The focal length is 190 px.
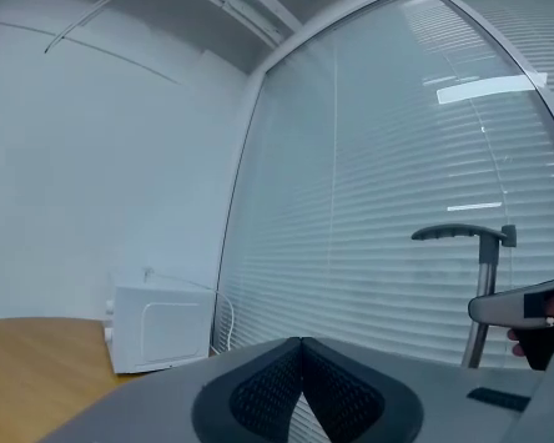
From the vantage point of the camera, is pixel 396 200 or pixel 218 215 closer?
pixel 396 200

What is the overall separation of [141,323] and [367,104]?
812 mm

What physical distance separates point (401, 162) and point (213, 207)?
76.6 centimetres

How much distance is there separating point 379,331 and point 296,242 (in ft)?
0.987

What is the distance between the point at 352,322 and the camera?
0.322 meters

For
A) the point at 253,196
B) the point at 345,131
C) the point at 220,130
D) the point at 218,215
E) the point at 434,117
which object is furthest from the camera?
the point at 220,130

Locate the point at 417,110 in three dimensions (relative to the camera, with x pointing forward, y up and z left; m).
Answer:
(0.339, 0.272, -0.313)

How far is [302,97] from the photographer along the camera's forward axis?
0.692 m

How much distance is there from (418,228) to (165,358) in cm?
65.6

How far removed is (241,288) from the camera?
636 millimetres

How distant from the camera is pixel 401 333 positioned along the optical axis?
248 millimetres

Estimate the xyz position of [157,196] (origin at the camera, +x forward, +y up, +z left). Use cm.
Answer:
(79.3, 12.1, 53.3)

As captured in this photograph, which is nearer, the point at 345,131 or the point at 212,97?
the point at 345,131

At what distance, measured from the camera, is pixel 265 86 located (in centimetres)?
102.6

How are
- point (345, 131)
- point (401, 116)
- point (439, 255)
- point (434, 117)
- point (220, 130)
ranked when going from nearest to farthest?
point (439, 255), point (434, 117), point (401, 116), point (345, 131), point (220, 130)

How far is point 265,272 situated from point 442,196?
19.52 inches

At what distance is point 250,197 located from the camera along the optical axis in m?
0.749

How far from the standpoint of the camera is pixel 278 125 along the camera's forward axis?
752mm

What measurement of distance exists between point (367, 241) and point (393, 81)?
458 mm

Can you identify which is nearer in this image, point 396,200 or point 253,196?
point 396,200

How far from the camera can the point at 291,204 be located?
0.562 m

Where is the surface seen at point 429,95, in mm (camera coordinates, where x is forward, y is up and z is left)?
(321, 316, -344)

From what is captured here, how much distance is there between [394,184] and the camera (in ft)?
1.125
